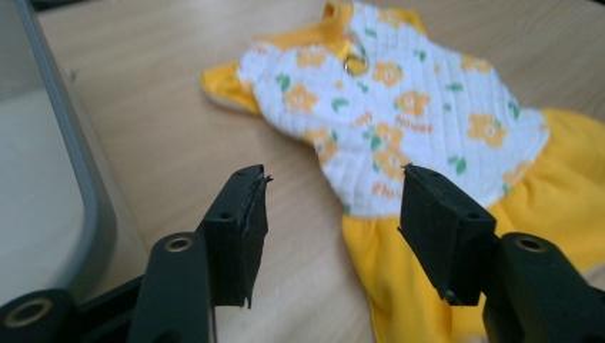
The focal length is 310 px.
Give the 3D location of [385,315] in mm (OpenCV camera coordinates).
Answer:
(46, 79, 170)

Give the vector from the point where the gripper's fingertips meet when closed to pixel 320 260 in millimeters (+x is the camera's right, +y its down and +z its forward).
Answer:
(1, 48, 78)

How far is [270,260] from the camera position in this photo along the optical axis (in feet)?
0.627

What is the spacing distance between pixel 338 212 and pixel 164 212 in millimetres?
118

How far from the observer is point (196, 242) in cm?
6.9

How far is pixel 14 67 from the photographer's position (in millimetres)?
257

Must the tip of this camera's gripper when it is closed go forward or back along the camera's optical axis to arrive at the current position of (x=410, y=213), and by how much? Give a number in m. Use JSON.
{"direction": "back", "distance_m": 0.017}

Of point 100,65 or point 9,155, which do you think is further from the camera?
point 100,65

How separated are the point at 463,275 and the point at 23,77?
1.160 ft

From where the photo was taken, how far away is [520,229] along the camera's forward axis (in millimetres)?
199

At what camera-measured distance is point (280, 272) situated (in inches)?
7.36

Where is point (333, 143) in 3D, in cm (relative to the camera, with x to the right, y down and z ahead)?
(2.2, -2.0, 22.2)

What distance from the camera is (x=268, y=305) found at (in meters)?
0.176

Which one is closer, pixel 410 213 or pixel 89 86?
pixel 410 213

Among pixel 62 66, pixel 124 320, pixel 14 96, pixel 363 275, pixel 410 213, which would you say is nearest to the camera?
pixel 124 320

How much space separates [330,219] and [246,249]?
136mm

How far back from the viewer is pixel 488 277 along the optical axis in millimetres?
72

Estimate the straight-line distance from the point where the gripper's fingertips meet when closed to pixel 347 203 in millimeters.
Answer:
93

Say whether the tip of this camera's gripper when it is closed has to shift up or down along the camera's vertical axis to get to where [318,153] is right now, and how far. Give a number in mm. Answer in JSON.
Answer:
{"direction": "up", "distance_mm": 20}

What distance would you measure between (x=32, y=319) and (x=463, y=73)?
0.314 m

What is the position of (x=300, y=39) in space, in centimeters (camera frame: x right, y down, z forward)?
(-0.2, -13.0, 30.4)

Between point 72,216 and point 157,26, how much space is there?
0.784ft

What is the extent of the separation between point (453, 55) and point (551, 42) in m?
0.138

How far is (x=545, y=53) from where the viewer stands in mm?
325

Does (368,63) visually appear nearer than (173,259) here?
No

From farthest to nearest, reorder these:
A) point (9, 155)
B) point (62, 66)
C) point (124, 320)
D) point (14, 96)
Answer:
point (62, 66) > point (14, 96) > point (9, 155) > point (124, 320)

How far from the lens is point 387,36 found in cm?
30.3
